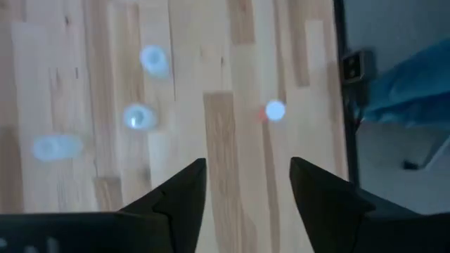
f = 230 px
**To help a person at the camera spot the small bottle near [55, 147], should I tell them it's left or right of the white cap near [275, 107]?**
left

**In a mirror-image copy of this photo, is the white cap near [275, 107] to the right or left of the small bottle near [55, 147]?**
left

